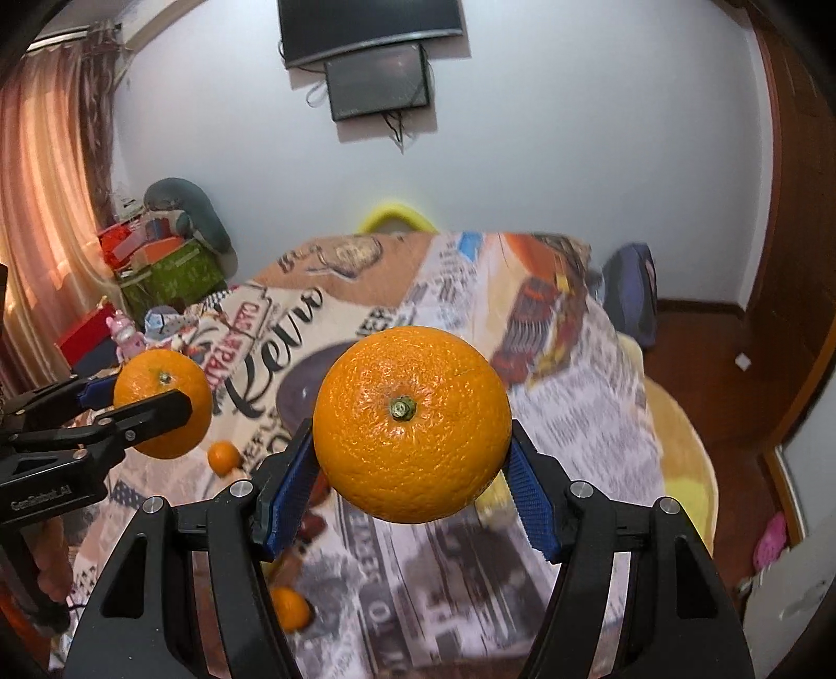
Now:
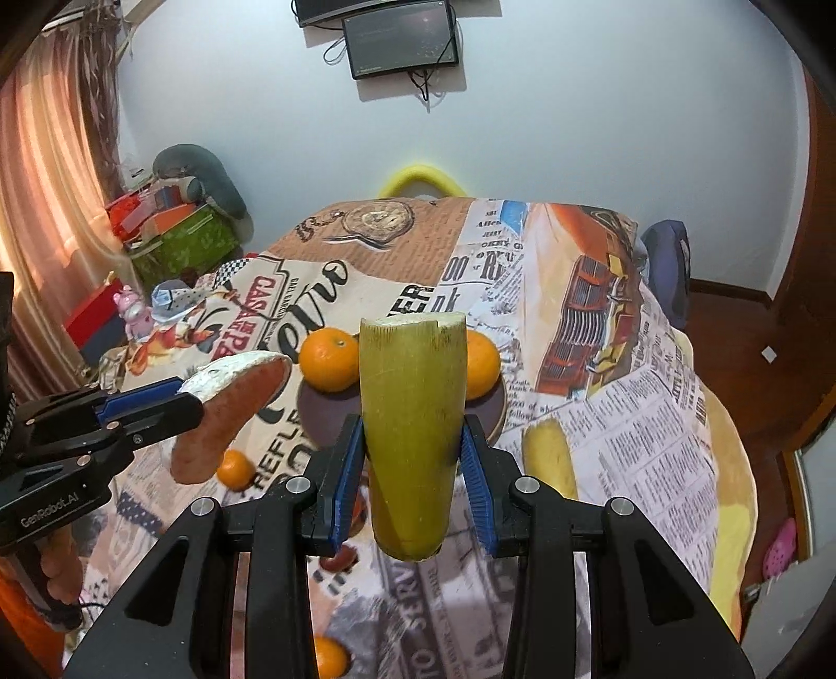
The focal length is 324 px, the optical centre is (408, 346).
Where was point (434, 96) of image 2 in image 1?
[407, 137]
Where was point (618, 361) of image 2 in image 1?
[557, 361]
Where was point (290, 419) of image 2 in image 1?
[270, 415]
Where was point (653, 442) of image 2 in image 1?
[590, 425]
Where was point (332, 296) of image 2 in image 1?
[309, 318]
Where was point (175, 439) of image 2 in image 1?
moved
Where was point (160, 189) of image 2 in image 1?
[150, 221]
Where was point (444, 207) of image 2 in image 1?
[409, 241]
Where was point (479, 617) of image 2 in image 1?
[429, 572]
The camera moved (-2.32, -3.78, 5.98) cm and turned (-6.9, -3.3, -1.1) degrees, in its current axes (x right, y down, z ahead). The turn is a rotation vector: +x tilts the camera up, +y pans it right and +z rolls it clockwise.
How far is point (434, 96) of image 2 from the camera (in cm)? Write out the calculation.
Match in image 1: (407, 137)
Lens distortion: too large to triangulate
Depth: about 94.2 cm
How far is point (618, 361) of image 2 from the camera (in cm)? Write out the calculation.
Match in image 1: (557, 361)
Lens distortion: too large to triangulate
Depth: about 29.7 cm
